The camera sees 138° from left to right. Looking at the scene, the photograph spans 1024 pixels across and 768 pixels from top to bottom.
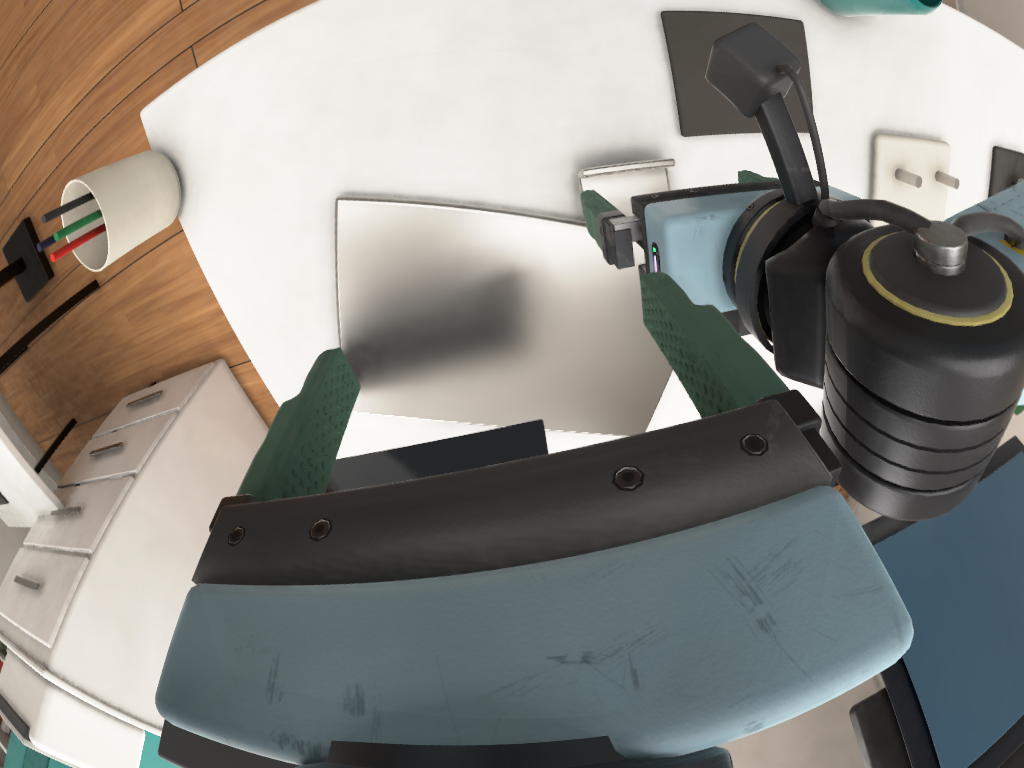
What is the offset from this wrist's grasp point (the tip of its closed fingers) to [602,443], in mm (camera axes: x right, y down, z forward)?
(22, 28, -85)

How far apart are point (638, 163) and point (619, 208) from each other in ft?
0.162

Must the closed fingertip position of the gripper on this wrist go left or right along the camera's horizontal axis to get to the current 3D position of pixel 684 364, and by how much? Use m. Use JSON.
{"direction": "right", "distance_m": 0.056}

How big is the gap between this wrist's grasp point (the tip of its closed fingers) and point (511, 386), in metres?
0.348

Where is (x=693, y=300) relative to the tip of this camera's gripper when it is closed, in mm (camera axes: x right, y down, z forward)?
(85, -17, 16)

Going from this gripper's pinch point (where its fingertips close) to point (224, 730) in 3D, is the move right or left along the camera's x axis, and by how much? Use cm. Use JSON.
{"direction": "left", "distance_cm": 3.2}

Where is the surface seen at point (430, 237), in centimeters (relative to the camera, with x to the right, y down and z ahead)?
(-7.8, -14.1, 38.8)

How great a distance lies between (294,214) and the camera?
1.215ft

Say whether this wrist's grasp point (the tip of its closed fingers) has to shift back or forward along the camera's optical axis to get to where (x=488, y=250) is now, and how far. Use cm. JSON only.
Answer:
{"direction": "forward", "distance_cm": 24.8}

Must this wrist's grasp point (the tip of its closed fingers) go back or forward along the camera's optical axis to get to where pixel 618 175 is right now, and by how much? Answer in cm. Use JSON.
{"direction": "forward", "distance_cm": 20.6}

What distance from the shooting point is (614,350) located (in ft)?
1.561

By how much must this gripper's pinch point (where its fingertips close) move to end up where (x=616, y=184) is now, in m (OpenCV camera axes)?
(0.105, -0.168, 0.209)

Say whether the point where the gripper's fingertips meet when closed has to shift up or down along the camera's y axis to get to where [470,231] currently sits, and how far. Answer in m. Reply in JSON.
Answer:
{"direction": "up", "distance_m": 0.127}

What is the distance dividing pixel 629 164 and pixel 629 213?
51 millimetres

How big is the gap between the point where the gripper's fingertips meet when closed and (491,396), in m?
0.356

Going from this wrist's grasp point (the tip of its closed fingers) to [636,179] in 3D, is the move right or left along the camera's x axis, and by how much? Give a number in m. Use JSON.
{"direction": "right", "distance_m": 0.125}

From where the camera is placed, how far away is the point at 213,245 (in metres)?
0.376

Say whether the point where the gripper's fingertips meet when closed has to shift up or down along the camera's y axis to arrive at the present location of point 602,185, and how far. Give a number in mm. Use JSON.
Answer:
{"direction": "up", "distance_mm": 166}

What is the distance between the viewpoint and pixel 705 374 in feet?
0.320

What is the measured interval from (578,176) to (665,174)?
0.085 metres
